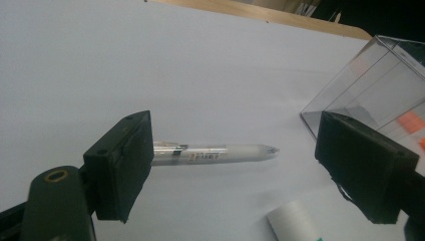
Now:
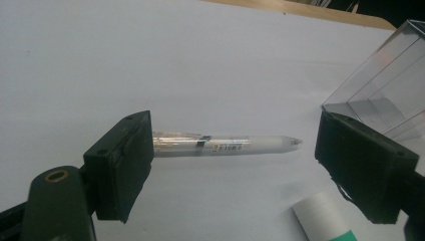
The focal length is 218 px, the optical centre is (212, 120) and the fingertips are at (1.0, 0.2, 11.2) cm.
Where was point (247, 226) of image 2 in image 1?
[221, 235]
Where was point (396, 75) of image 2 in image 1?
[369, 85]
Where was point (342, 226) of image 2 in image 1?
[313, 234]
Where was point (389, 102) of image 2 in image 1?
[364, 110]
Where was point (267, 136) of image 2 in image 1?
[244, 145]
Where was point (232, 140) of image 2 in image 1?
[208, 149]
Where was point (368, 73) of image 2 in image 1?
[344, 82]
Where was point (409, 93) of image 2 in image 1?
[381, 102]
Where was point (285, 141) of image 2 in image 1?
[261, 149]
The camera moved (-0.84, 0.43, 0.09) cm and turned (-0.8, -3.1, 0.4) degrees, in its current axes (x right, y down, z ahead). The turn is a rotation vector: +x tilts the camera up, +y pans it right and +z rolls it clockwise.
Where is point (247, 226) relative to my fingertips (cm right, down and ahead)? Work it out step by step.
In image 1: (221, 235)
Lens distortion: small
Without the rotation = (221, 235) rotated by (0.8, 3.1, -0.4) degrees = (234, 231)
Disparity in x = 234 - 247 = -13 px
Pixels from centre = 234 - 212 = 22 px
Depth = (focal length · move right - pixels from centre · move ahead) / disparity = (218 · (-0.84) - 22 · 0.09) / (-13) = (-183.12 - 1.98) / (-13) = -185.1 / (-13) = 14.2 cm
Right of the camera = (x - centre x) · depth / focal length = (247 - 212) · 14.2 / 218 = 2.3 cm
Down from the camera = (y - centre y) · depth / focal length = (226 - 120) · 14.2 / 218 = 6.9 cm
From the fingertips = (right, down, depth) - fingertips = (2.3, 6.9, 14.2) - (1.0, 0.2, 11.2) = (1.3, 6.7, 3.0) cm
Is that point where the fingertips would close? no
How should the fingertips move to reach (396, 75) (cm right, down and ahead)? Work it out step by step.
In image 1: (369, 85)
Lens distortion: small
Without the rotation = (369, 85) rotated by (0.8, 3.1, -0.4) degrees = (388, 79)
Disparity in x = 388 - 396 = -8 px, too small to triangulate
Depth ≈ 17.1 cm
Right of the camera ≈ 14.6 cm
Down from the camera ≈ -3.6 cm
From the fingertips = (right, down, depth) - fingertips = (14.6, -3.6, 17.1) - (1.0, 0.2, 11.2) = (13.6, -3.8, 5.9) cm
Is that point where the fingertips would close? no
